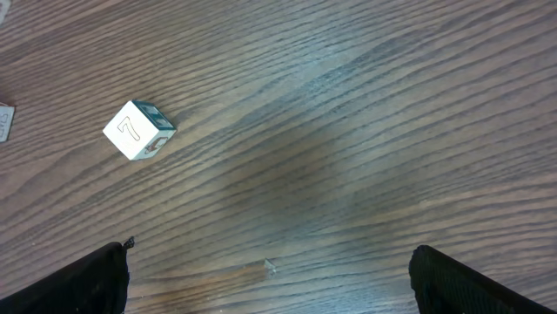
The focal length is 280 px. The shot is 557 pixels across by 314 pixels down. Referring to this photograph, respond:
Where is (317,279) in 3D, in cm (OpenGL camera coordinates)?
(3.2, -9.6, -21.9)

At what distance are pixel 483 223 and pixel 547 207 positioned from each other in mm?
44

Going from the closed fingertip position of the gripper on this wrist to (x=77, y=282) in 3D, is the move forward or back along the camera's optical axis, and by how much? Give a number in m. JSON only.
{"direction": "back", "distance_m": 0.024}

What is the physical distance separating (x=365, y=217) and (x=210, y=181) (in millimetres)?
121

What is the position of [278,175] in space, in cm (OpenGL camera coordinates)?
(0.2, -1.5, -21.4)

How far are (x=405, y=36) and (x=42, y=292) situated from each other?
0.226 meters

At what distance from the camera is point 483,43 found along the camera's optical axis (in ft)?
0.627

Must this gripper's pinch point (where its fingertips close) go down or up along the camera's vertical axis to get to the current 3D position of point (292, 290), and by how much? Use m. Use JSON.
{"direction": "down", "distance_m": 0.071}

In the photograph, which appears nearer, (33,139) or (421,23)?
(421,23)

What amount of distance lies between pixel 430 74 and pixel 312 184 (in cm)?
11.3

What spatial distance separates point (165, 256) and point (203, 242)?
34 mm

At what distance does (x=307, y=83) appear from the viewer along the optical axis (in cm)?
20.5

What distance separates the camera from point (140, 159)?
223 millimetres

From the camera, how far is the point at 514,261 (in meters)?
0.203

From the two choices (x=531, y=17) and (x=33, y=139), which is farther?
(x=33, y=139)

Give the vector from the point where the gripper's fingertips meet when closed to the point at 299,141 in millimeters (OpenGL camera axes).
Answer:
(18, 45, -115)

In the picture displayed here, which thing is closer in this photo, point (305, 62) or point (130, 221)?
point (305, 62)

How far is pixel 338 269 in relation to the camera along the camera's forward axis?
0.217 m

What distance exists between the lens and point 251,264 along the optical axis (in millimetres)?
223

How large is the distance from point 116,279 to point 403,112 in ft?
0.636

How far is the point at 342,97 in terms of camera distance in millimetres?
204

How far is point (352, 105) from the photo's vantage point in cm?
20.4

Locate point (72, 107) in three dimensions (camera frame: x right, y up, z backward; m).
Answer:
(-0.163, 0.038, -0.224)

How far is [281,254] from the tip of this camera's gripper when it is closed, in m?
0.132

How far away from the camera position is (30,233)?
0.238 meters
